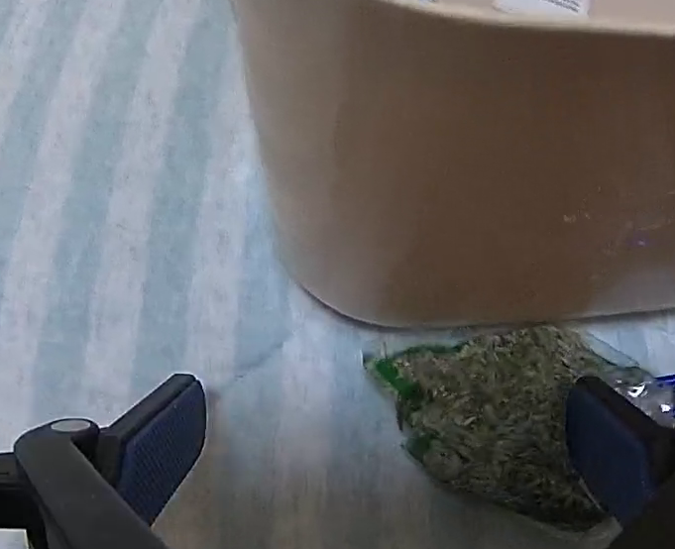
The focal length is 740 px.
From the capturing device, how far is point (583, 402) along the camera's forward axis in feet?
0.425

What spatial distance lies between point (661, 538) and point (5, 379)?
6.09 inches

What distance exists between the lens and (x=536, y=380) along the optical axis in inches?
6.50

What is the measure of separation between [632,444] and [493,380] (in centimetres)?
6.1

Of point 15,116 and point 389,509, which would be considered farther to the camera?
point 15,116

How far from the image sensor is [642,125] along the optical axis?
0.099m

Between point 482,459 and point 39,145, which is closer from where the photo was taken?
point 482,459

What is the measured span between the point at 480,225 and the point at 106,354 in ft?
0.327

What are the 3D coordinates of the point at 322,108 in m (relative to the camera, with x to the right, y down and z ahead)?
(-0.002, -0.025, 0.108)

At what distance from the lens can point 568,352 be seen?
169 mm

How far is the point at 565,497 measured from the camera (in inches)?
6.20

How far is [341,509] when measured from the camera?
0.165 metres

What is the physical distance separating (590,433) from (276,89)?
0.080 metres

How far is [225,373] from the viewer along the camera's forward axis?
0.582 ft

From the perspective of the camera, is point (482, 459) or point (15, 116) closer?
point (482, 459)

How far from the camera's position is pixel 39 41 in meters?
0.215

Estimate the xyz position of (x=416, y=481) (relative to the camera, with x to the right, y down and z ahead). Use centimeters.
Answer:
(1.8, 4.9, 16.9)
